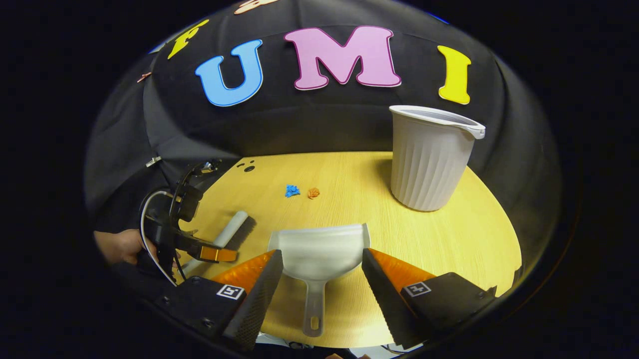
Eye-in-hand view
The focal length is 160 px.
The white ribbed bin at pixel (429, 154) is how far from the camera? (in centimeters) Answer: 23.6 cm
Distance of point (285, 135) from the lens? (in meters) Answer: 0.649 m
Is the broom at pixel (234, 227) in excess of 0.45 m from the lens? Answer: No
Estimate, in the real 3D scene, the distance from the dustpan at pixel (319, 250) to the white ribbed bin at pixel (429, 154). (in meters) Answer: 0.292 m
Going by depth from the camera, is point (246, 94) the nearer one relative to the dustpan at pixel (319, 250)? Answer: No
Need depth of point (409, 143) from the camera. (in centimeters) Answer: 26.4 cm
